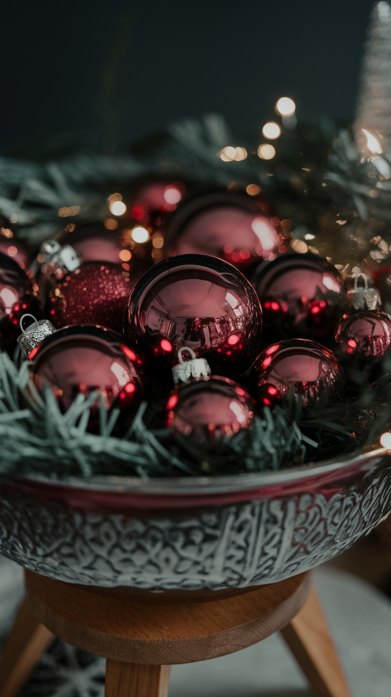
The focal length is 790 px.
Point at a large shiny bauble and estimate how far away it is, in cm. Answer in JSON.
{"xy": [196, 313], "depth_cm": 45.2}
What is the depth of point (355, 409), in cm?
44.8
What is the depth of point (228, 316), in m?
0.454
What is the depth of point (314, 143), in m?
0.688
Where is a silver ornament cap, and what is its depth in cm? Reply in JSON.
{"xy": [58, 259], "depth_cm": 53.5}
